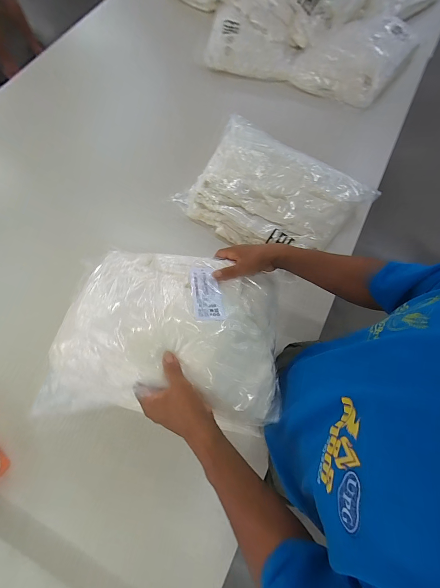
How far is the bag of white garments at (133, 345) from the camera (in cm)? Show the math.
Opposite edges: (32, 406), (279, 405)
Real span ~ 41.7 cm
Span in pixels = sqrt((279 - 32)**2 + (406 - 405)**2) = 247 px
Focal length ~ 280 px
Distance from the camera = focal length * real span / span in pixels = 280 * 41.7 / 247 = 47.3 cm
